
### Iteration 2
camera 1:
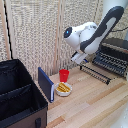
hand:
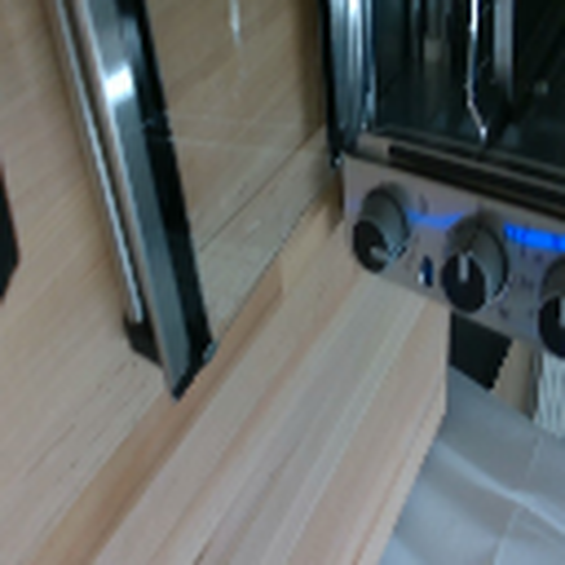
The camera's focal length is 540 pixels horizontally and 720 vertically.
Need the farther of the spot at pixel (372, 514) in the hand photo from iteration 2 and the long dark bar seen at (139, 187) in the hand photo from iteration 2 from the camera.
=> The spot at pixel (372, 514) in the hand photo from iteration 2
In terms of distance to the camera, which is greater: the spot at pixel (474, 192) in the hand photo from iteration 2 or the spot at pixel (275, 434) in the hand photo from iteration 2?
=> The spot at pixel (275, 434) in the hand photo from iteration 2

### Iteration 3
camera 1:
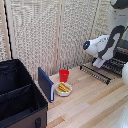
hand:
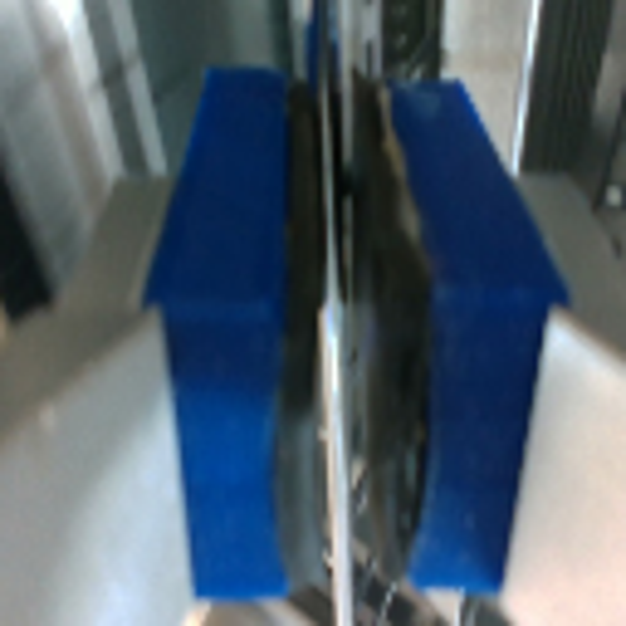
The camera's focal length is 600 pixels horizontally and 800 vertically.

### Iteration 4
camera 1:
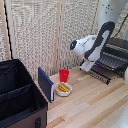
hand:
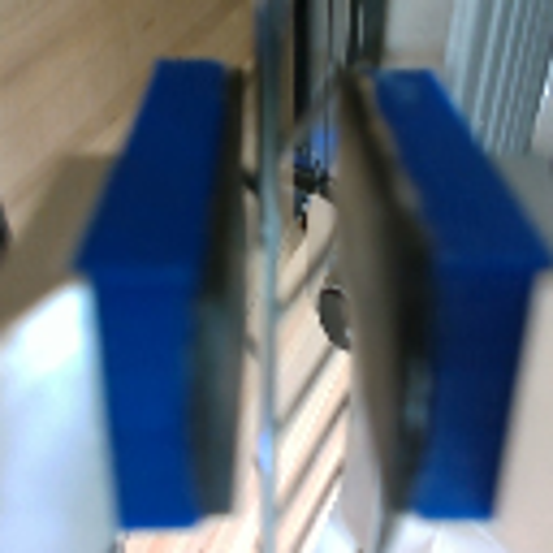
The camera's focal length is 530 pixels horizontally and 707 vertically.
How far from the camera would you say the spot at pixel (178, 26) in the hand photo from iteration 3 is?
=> 15.2cm
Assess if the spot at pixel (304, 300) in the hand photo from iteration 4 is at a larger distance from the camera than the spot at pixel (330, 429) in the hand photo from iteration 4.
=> No
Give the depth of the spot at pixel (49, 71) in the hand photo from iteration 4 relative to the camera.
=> 14.4cm
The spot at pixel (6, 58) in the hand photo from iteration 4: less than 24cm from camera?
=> Yes
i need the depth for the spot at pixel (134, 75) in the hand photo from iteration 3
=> 14.1cm
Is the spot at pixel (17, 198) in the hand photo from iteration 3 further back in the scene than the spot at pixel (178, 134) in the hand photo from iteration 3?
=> No
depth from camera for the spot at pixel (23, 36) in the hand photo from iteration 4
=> 13.5cm
